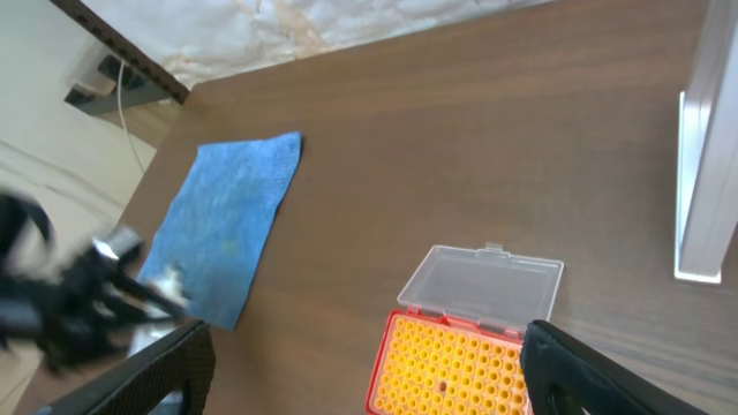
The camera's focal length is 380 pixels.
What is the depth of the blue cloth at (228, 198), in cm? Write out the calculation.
Real span ≈ 27.7 cm
Edges: (189, 295), (252, 141)
Span in the image = √((252 − 189)² + (295 − 141)²) = 166 px
Distance from the camera = focal length × real span / span in the image = 380 × 27.7 / 166 = 63.4 cm
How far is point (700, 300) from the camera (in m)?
0.268
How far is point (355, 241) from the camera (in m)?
0.455
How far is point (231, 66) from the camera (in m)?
0.813
